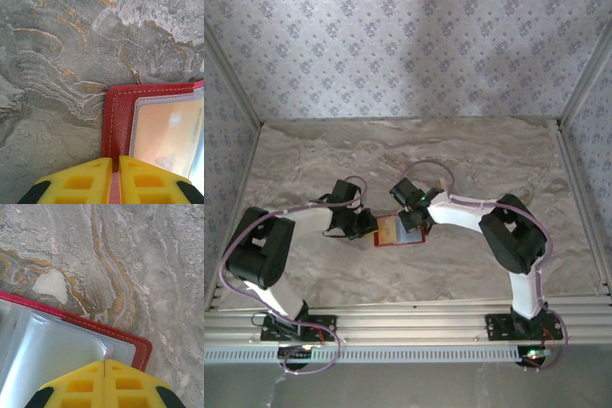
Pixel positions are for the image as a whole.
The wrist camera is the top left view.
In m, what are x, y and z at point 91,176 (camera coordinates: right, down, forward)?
(-0.004, 0.031, 0.069)

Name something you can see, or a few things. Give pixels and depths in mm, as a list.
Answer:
- card (167,136): 101 mm

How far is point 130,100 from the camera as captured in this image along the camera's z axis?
0.08m

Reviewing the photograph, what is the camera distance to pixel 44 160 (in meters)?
0.07

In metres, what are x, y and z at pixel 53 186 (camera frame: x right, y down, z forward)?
(-0.017, 0.030, 0.060)

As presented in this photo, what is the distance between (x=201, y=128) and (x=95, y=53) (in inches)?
3.85

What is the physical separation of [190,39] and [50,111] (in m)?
0.09

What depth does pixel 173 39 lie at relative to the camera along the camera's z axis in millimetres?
91

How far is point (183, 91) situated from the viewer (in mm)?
97

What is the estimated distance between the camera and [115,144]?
8.7cm

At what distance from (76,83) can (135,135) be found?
0.143ft

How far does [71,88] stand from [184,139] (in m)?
0.09

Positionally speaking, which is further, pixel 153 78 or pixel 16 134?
pixel 153 78

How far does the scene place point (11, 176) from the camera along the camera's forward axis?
6.9cm

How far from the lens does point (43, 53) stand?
0.202 feet

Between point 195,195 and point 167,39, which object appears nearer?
point 195,195

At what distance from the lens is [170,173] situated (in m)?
0.07
